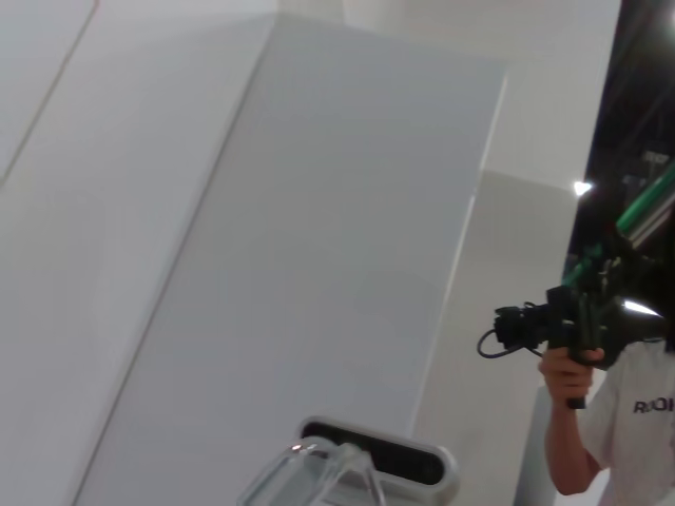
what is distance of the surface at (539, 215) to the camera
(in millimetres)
2161mm
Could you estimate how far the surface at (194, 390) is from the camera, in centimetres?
88.0cm
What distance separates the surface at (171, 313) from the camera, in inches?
36.1in
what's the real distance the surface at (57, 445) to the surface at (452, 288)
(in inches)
59.8in
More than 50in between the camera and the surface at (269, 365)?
Nope
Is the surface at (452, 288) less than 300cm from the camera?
Yep
